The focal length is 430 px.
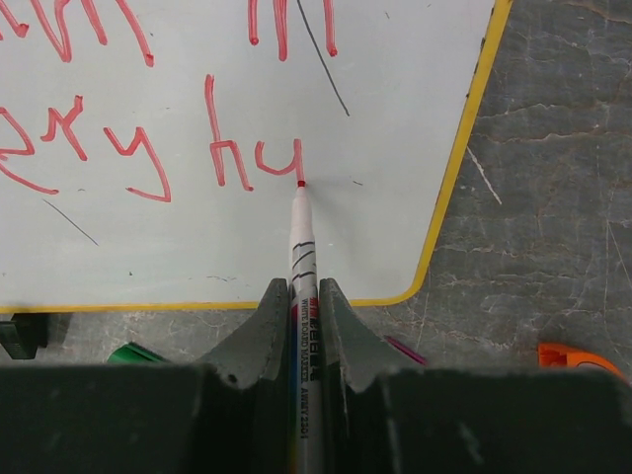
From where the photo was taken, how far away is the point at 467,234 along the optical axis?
283 mm

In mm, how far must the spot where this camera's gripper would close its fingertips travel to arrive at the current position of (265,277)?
78

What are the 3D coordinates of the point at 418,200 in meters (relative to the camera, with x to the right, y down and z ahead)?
(0.044, -0.016, 0.185)

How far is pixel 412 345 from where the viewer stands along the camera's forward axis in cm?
27.7

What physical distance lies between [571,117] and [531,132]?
30mm

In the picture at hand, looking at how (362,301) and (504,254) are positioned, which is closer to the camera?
(362,301)

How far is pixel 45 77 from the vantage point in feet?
0.479

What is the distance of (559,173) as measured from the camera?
0.288 metres

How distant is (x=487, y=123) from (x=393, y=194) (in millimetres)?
146

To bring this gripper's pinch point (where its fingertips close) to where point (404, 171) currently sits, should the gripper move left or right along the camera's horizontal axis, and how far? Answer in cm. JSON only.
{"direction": "right", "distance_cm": 3.9}

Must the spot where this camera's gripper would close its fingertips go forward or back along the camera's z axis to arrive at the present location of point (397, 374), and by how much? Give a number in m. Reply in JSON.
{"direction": "back", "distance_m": 0.117}

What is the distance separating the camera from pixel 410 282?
0.225 m

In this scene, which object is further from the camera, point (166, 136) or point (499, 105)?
point (499, 105)

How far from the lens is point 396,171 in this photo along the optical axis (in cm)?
17.4

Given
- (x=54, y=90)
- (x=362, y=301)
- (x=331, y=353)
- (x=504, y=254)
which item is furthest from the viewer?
(x=504, y=254)

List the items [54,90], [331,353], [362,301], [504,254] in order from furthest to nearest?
[504,254]
[362,301]
[54,90]
[331,353]

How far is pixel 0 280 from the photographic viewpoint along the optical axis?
0.743 ft

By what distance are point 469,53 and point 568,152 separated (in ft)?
0.631

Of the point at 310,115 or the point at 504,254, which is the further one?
the point at 504,254

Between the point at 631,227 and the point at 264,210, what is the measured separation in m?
0.255

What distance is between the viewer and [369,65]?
0.470 feet

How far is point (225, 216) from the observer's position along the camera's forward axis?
19.4 centimetres

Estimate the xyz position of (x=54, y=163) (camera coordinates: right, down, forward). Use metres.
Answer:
(-0.107, -0.030, 0.172)

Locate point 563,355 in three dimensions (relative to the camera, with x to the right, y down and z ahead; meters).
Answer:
(0.149, 0.071, 0.257)

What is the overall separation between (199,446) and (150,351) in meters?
0.267

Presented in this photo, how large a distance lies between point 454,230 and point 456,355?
8.2 cm

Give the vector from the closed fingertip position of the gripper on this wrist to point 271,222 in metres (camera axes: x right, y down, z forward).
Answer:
(-0.018, -0.024, 0.048)
